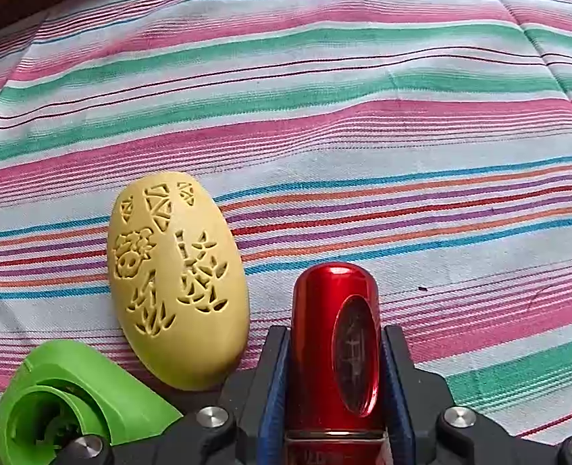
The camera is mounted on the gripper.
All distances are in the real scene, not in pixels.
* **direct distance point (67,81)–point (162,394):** 7.2 in
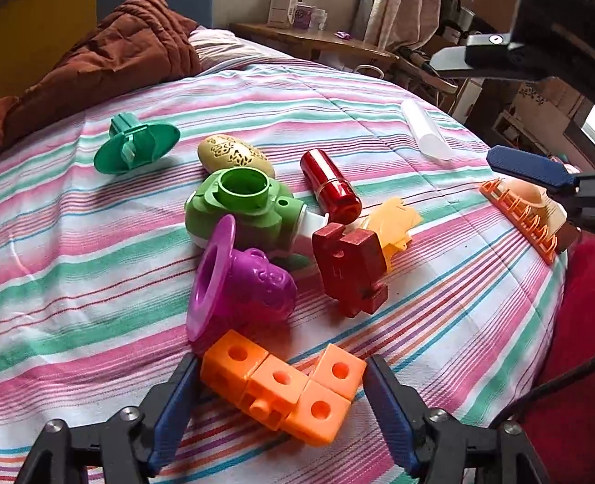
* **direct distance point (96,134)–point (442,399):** 14.9 in
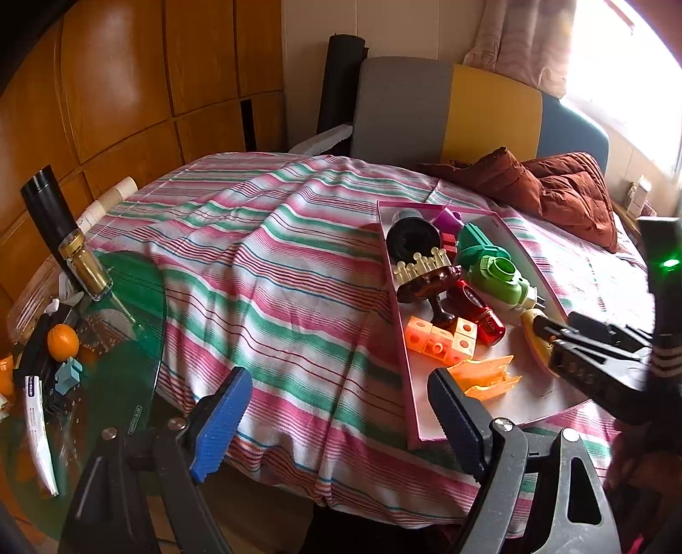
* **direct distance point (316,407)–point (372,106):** 43.0 in
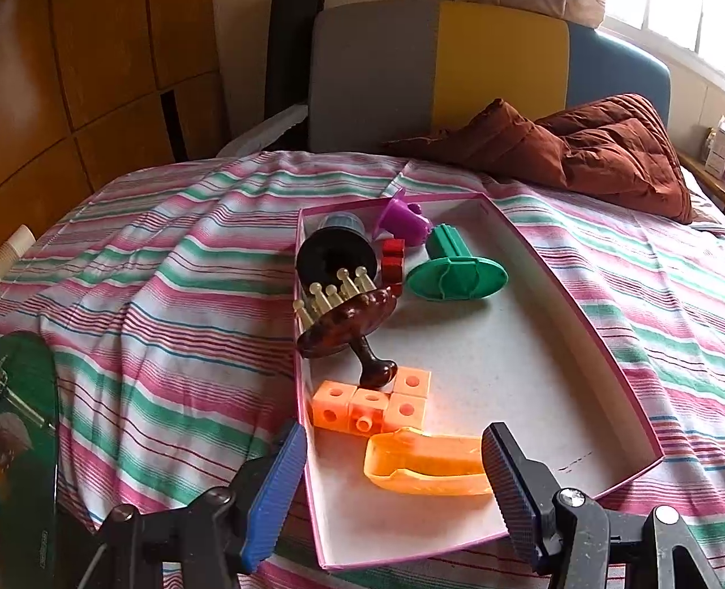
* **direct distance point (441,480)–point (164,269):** 12.3 in
